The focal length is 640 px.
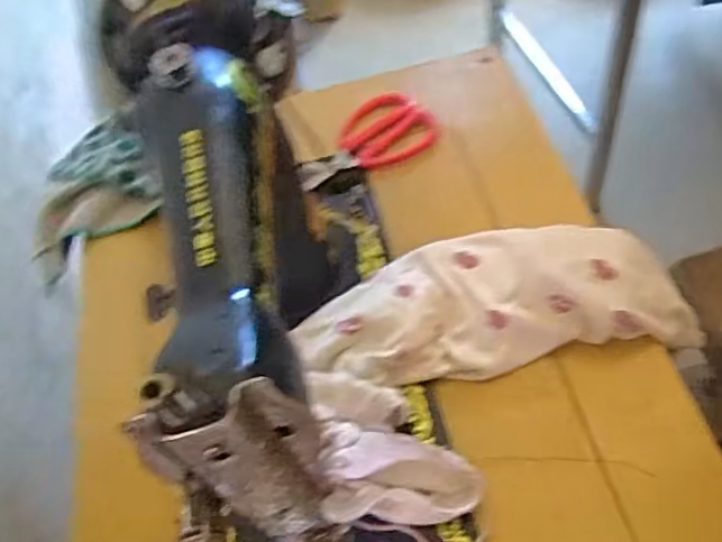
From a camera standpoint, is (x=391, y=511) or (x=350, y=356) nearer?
(x=391, y=511)

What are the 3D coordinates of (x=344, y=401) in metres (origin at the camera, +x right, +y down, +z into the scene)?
(-0.008, 0.087, 0.419)

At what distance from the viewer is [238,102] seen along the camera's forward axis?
40.2cm

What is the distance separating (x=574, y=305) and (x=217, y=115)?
0.261 meters

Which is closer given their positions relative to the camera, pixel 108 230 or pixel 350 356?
pixel 350 356

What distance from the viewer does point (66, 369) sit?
81.4 cm

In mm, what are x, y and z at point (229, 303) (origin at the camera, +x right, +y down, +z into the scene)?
(-58, 17, 311)

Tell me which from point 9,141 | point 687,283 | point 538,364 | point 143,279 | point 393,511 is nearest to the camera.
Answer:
point 393,511

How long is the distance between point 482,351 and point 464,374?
0.81 inches

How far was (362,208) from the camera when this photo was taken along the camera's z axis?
1.839 feet

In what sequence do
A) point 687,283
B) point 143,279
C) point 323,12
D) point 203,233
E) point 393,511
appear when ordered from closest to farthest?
point 203,233, point 393,511, point 143,279, point 687,283, point 323,12

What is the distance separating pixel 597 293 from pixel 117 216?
1.357 ft

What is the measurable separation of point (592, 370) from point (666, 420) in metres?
0.060

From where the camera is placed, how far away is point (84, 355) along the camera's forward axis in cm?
54.4

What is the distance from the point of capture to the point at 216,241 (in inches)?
13.32

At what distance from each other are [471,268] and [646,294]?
0.132 meters

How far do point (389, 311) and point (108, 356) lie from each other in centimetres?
23.7

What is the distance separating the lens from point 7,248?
2.705 ft

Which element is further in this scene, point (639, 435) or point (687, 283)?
point (687, 283)

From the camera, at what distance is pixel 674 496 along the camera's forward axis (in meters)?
0.371

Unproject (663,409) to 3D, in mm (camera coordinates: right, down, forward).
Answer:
(206, 94, 399)

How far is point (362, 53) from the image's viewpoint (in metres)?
1.698

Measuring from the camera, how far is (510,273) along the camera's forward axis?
0.448 m
